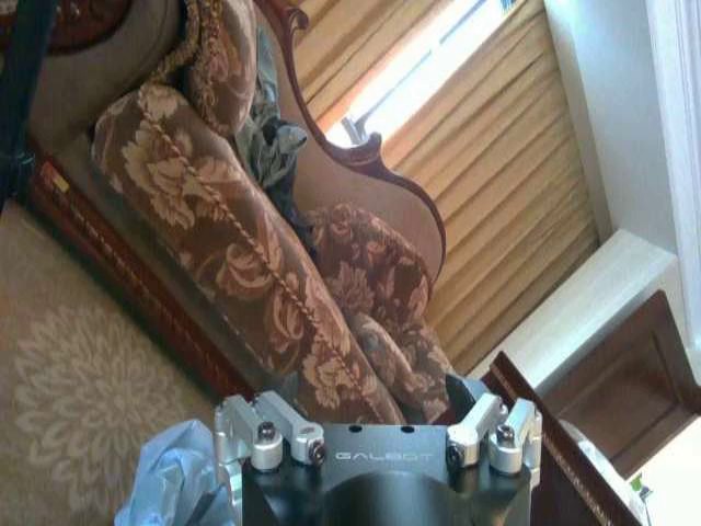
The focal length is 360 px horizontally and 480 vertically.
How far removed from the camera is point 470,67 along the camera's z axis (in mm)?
2544

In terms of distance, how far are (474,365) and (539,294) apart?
2.579 feet

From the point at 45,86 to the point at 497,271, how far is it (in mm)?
3063

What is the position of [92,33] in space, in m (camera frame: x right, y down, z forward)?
(-0.569, -0.377, 0.766)

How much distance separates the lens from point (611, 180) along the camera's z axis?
2689mm

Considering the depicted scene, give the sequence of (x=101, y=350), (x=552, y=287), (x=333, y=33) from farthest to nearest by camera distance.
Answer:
(x=552, y=287) → (x=333, y=33) → (x=101, y=350)

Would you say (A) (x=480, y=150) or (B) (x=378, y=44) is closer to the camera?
(B) (x=378, y=44)

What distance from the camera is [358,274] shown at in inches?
68.29

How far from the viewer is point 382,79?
8.104 feet

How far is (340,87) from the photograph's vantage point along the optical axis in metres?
2.264

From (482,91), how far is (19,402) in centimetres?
274.5

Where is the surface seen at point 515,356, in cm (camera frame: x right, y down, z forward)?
(125.0, 53.0, 279.3)

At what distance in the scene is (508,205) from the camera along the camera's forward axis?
2.942 m

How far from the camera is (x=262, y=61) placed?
152.1cm

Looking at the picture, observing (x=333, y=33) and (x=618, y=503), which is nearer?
(x=618, y=503)

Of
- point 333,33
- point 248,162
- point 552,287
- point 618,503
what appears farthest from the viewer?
point 552,287

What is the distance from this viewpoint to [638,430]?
8.204ft

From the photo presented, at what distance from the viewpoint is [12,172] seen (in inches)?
14.21

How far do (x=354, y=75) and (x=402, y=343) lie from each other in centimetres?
129.9

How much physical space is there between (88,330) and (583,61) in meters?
2.953

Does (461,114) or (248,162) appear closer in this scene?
(248,162)

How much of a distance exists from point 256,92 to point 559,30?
2.251 meters

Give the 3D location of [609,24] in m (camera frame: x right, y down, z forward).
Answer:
(1.507, -1.078, 2.113)
